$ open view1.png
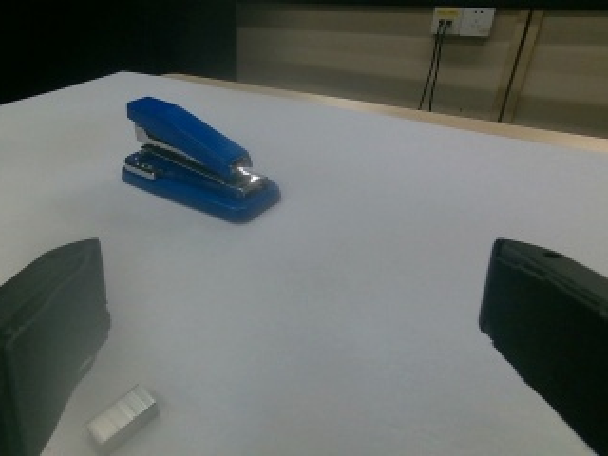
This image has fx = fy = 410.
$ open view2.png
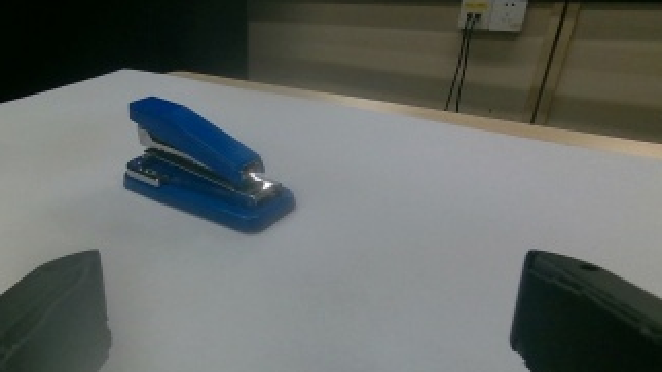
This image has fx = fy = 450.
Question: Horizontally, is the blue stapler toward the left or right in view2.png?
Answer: Left.

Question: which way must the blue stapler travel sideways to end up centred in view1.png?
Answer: Right.

